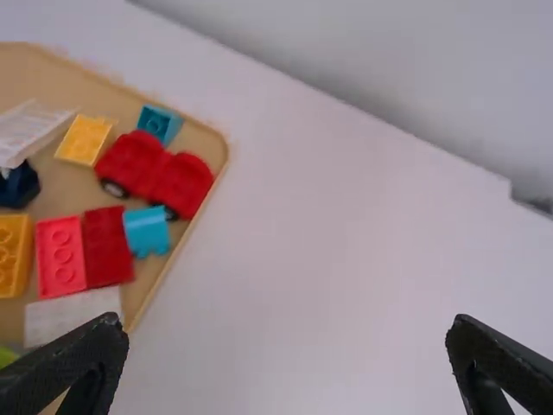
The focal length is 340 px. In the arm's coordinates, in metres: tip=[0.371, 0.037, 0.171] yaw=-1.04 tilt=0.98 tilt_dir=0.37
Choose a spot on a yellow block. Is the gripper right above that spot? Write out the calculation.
Yellow block: at (15, 226)
Going straight down, the gripper lands at: (228, 375)
Offset right in the picture ≈ -0.174 m
Offset up in the picture ≈ 0.101 m
Picture right, in the arm's axes = (cos(yaw), sin(yaw)) = (cos(-1.04), sin(-1.04)) = (0.506, -0.862)
Picture up, in the arm's axes = (-sin(yaw), cos(yaw)) = (0.862, 0.506)
Move = offset right × picture right + offset up × picture up = -0.174 × (0.506, -0.862) + 0.101 × (0.862, 0.506) = (-0.001, 0.201) m
Target = tip + move = (0.371, 0.037) + (-0.001, 0.201) = (0.370, 0.238) m
Length of the move = √((-0.001)² + 0.201²) = 0.201 m
Lined up (within 0.02 m)? 0.201 ≥ 0.02, so no
